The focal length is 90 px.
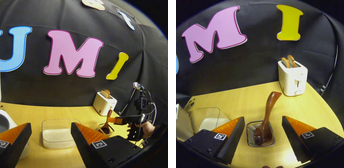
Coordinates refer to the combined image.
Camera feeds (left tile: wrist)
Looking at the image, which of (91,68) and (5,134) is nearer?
(5,134)

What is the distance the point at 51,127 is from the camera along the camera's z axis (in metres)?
0.385

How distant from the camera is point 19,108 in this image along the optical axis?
0.498 m

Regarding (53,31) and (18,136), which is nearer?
(18,136)

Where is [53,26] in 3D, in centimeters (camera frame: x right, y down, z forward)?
(-12.5, -35.1, 34.2)

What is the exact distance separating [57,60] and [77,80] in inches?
8.00

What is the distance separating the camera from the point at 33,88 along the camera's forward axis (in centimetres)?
48.4

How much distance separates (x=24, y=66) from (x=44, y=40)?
7.94 inches

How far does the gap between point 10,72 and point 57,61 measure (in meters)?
0.295

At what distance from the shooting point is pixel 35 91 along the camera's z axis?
19.75 inches

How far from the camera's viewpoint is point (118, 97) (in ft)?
2.962

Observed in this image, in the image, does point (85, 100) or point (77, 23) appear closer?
point (77, 23)

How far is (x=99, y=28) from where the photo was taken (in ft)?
1.490

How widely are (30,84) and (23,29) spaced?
1.269ft

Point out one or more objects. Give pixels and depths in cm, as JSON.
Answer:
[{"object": "rice tub", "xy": [58, 133], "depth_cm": 38.7}]

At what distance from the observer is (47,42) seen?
0.378m

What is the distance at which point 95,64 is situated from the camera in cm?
57.2

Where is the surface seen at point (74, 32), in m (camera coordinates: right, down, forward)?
(-0.022, -0.329, 0.407)
